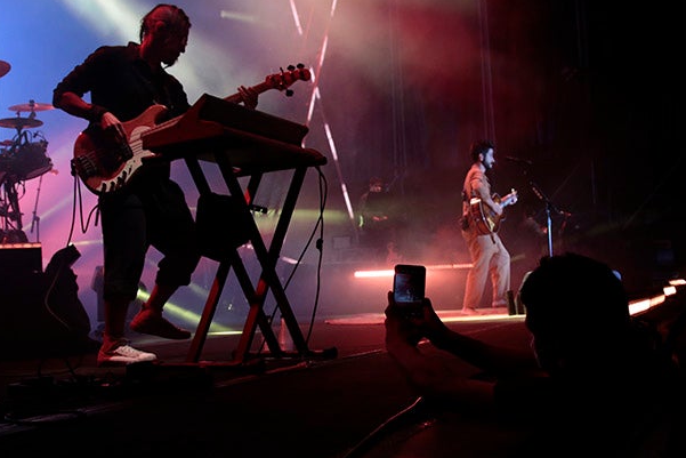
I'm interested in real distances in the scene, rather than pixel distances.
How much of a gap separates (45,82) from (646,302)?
1245cm

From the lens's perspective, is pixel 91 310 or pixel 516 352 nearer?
pixel 516 352

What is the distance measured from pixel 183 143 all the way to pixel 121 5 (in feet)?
40.0

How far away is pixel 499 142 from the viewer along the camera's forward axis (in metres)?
9.45

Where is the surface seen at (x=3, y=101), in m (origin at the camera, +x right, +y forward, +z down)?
(-6.55, 13.77, -2.44)

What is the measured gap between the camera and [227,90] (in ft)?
44.1

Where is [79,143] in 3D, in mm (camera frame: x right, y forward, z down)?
(-1180, 3139, -377)

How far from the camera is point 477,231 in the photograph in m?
6.90

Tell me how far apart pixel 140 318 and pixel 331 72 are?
9.73 metres

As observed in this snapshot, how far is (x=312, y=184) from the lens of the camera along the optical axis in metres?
12.1

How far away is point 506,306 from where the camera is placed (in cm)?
699

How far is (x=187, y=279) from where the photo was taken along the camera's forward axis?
3.37 meters

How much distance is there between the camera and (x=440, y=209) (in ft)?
33.9

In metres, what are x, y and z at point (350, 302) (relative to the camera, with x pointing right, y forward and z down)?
(0.13, 9.15, 1.03)

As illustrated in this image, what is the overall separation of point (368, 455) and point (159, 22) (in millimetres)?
2653

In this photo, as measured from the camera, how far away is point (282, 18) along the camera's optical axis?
12943 mm

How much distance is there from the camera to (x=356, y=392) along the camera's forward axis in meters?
2.25

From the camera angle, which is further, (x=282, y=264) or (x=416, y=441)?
(x=282, y=264)

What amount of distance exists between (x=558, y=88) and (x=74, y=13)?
973cm

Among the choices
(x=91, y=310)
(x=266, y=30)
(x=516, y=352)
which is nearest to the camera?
(x=516, y=352)

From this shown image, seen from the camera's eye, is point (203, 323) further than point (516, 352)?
Yes

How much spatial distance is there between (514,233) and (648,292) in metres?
3.65

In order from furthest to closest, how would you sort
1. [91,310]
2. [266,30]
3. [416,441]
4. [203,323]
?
1. [266,30]
2. [91,310]
3. [203,323]
4. [416,441]
